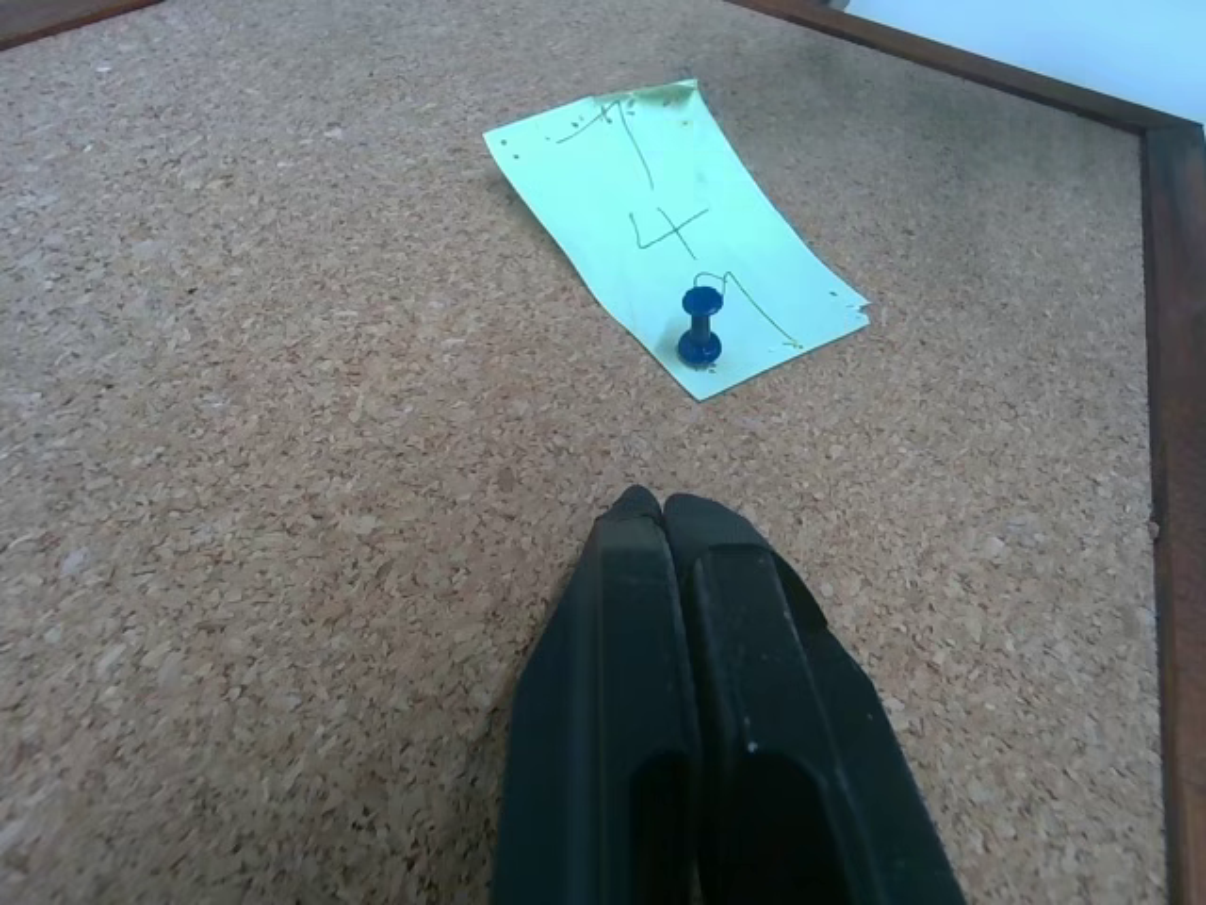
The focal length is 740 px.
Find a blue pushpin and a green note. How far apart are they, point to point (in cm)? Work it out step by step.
Blue pushpin: at (701, 302), depth ≈ 12.6 cm
Green note: at (634, 180), depth ≈ 16.6 cm
Difference in the image plane ≈ 3.7 cm
Depth difference = 16.6 − 12.6 = 4.0 cm
Total distance = √(difference in the image plane² + depth difference²) = √(3.7² + 4.0²) = 5.4 cm
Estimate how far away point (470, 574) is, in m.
0.100
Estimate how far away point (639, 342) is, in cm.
13.5
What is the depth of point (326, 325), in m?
0.127
